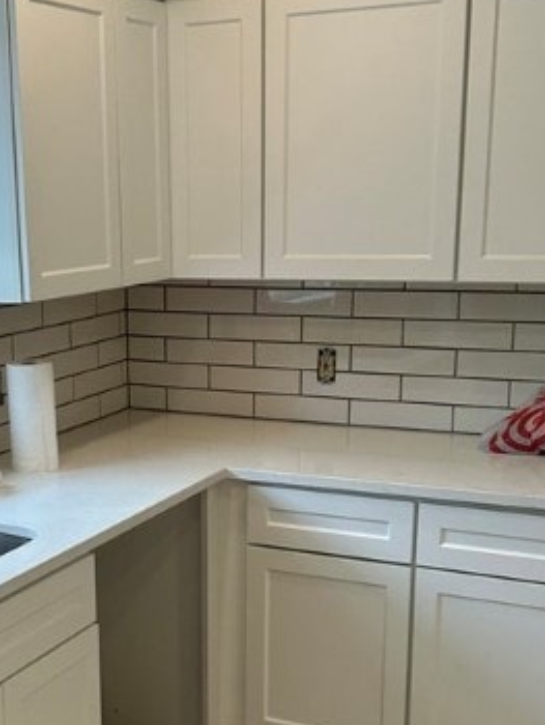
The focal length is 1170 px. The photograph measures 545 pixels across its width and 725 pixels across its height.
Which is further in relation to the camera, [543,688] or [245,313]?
[245,313]

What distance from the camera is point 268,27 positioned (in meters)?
3.19

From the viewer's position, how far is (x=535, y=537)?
108 inches

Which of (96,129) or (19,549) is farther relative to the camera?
(96,129)

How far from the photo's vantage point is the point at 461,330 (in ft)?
11.0

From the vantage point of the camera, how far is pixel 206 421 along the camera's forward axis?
3612mm

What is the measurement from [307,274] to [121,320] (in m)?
0.76

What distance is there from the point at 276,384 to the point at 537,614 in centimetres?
113

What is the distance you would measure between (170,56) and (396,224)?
78cm

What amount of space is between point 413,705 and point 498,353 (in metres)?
1.00

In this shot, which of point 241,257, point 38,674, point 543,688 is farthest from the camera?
point 241,257

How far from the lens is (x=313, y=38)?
3.15m

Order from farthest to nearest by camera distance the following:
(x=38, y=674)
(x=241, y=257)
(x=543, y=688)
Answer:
(x=241, y=257)
(x=543, y=688)
(x=38, y=674)

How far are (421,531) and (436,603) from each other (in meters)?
0.19

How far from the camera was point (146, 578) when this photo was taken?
3116 mm

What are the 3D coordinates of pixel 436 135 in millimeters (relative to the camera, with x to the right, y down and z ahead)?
(394, -545, 3053)

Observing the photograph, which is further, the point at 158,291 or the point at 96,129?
the point at 158,291

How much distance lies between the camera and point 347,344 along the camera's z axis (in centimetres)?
349

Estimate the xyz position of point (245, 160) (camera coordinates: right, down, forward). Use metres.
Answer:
(-0.08, -0.53, 3.26)

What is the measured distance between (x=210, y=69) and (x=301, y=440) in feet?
3.37

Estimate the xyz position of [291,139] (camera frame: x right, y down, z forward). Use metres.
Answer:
(0.04, -0.57, 3.19)

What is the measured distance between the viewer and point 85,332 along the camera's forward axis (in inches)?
139

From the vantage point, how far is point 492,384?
3.33 metres
